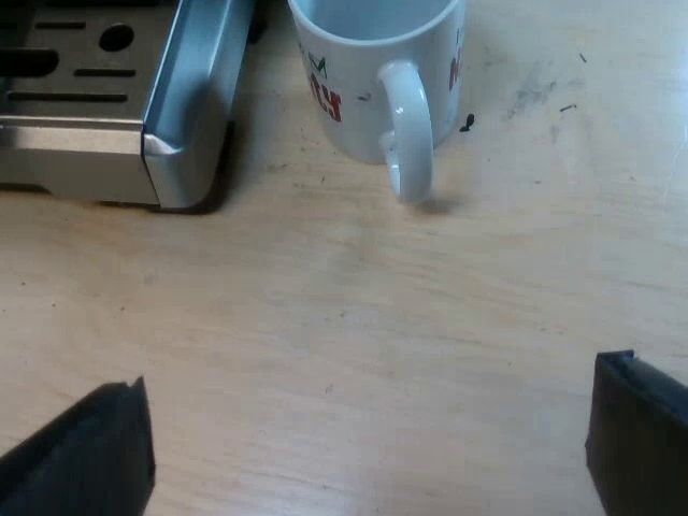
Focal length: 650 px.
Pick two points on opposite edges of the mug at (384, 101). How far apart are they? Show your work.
Real span ≈ 7.8 cm
Edge pixels: (317, 101), (459, 101)
Span in pixels = 459 − 317 = 142 px
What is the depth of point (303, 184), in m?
0.369
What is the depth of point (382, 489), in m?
0.297
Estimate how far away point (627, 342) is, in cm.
31.3
